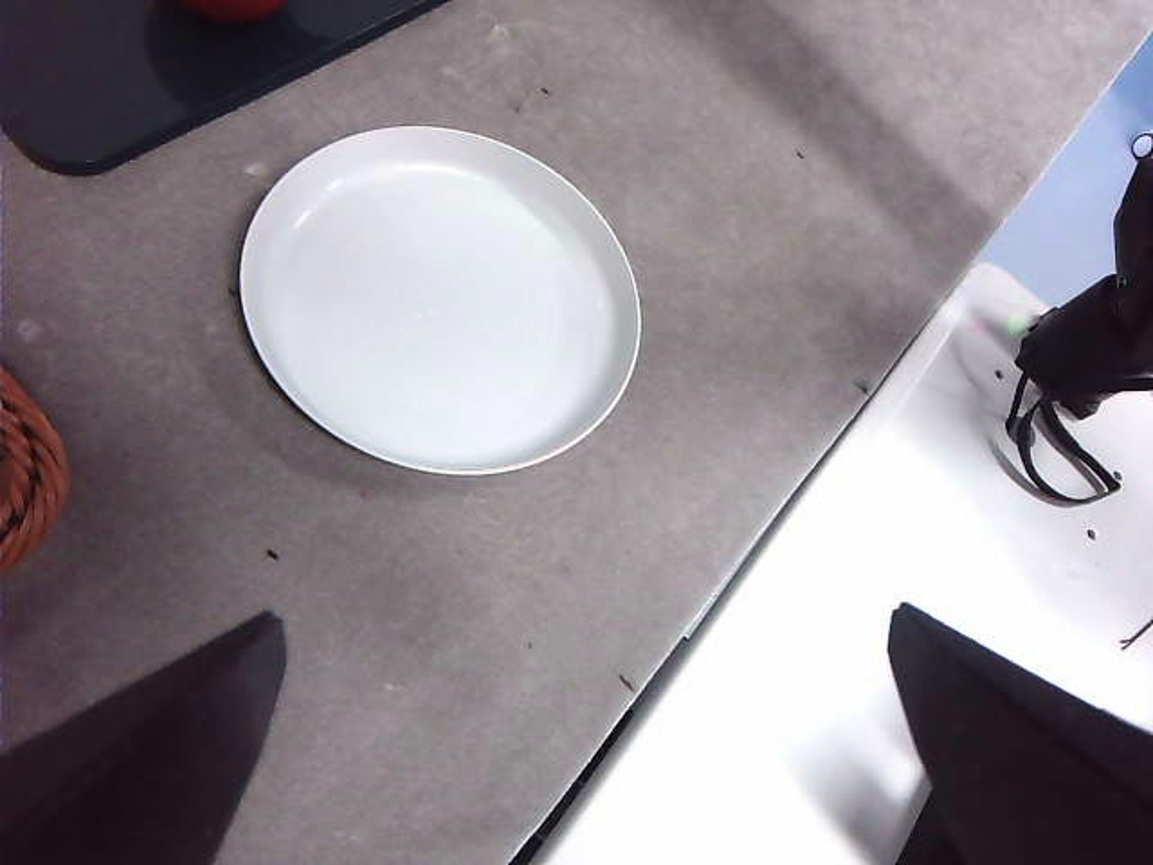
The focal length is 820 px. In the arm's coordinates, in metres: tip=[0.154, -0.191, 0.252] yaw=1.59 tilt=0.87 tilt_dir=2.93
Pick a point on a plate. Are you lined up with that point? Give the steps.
Plate: at (442, 298)
Spot straight below the gripper: (440, 776)
Offset right in the image ≈ -0.018 m
Offset up in the image ≈ 0.214 m
Image right, in the arm's axes = (cos(yaw), sin(yaw)) = (cos(1.59), sin(1.59)) = (-0.019, 1.000)
Image up, in the arm's axes = (-sin(yaw), cos(yaw)) = (-1.000, -0.019)
Move = offset right × image right + offset up × image up = -0.018 × (-0.019, 1.000) + 0.214 × (-1.000, -0.019) = (-0.214, -0.022) m
Goal = tip + move = (0.154, -0.191) + (-0.214, -0.022) = (-0.060, -0.213) m
Distance to move = √((-0.214)² + (-0.022)²) = 0.215 m
Lined up (within 0.02 m)? 0.215 ≥ 0.02, so no
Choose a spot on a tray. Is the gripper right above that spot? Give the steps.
Tray: at (108, 92)
Spot straight below the gripper: (440, 776)
Offset right in the image ≈ -0.180 m
Offset up in the image ≈ 0.292 m
Image right, in the arm's axes = (cos(yaw), sin(yaw)) = (cos(1.59), sin(1.59)) = (-0.019, 1.000)
Image up, in the arm's axes = (-sin(yaw), cos(yaw)) = (-1.000, -0.019)
Move = offset right × image right + offset up × image up = -0.180 × (-0.019, 1.000) + 0.292 × (-1.000, -0.019) = (-0.289, -0.186) m
Goal = tip + move = (0.154, -0.191) + (-0.289, -0.186) = (-0.135, -0.377) m
Distance to move = √((-0.289)² + (-0.186)²) = 0.344 m
Lined up (within 0.02 m)? 0.344 ≥ 0.02, so no
